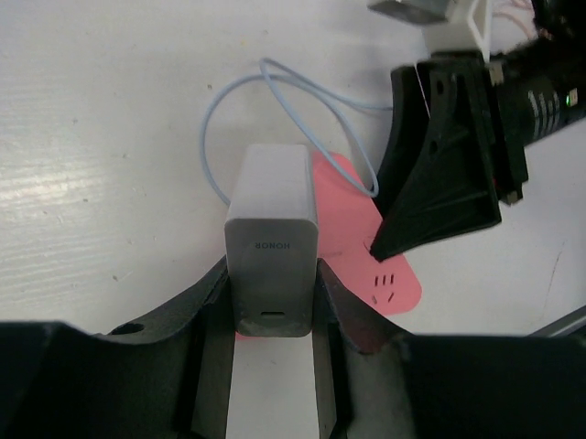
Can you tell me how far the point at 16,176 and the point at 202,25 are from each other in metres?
0.155

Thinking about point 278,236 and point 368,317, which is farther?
point 278,236

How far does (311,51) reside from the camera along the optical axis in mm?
287

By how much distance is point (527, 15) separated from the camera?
405 millimetres

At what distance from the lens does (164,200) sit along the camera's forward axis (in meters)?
0.237

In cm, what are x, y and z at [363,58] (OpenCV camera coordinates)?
(6.2, -14.1, 30.8)

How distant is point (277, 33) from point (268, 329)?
0.235 m

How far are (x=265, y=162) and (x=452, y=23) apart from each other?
13.9 cm

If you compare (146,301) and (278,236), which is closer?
(278,236)

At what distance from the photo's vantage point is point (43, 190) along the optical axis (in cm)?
20.9

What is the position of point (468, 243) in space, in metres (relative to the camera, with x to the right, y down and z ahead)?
(0.176, 0.022, 0.355)

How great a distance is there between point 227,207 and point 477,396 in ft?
0.764

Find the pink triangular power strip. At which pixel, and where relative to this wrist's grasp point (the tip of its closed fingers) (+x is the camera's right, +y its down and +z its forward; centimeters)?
(352, 230), offset (4.7, -1.2, 9.0)

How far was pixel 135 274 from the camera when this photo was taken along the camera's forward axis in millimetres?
228

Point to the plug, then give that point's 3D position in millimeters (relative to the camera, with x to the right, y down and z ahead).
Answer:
(272, 238), at (-6, 5, 109)

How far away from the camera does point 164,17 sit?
24.0cm

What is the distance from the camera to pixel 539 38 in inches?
8.60

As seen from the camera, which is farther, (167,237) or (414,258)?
(414,258)

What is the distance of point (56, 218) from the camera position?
211 mm
